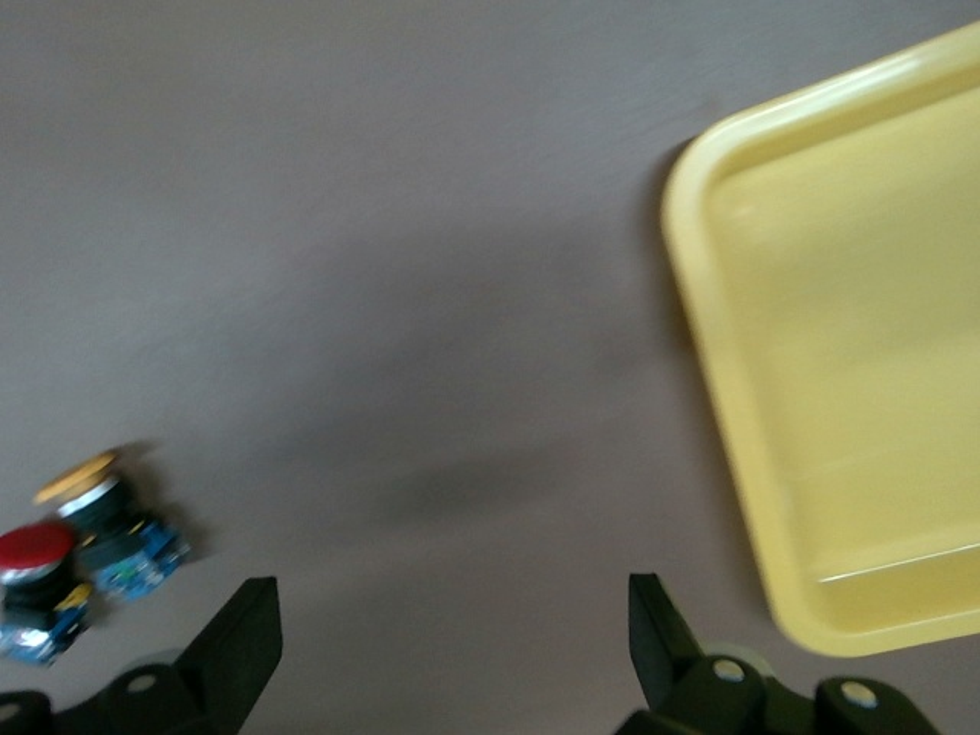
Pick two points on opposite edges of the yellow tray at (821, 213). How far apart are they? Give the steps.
Actual size ≈ 26.1 cm
Edges: (821, 83), (821, 651)
Size in pixels = 651 − 83 = 568 px
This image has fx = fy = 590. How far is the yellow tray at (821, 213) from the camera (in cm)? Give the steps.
Depth = focal length × actual size ÷ size in pixels = 590 × 26.1 ÷ 568 = 27.1 cm
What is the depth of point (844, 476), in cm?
29.5
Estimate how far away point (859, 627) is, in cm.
29.0
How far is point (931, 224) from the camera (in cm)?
25.9
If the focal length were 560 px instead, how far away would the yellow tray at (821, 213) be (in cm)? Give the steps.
Depth = focal length × actual size ÷ size in pixels = 560 × 26.1 ÷ 568 = 25.7 cm
